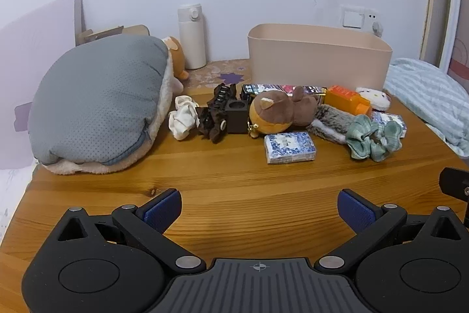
### If the arm is centered on the brown plush toy near <274, 111> and needs to be centered on the orange-brown stuffed toy near <178, 49>, does it move right or left in the camera view? Return JSON.
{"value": "left"}

### To nest the orange-brown stuffed toy near <178, 49> onto the brown plush toy near <274, 111>, which horizontal direction must the orange-brown stuffed toy near <178, 49> move as the camera sees it: left or right? Return JSON.
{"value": "right"}

### Does the brown plush toy near <274, 111> fall short of being as close to the camera as the orange-brown stuffed toy near <178, 49>? Return JSON.
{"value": "no"}

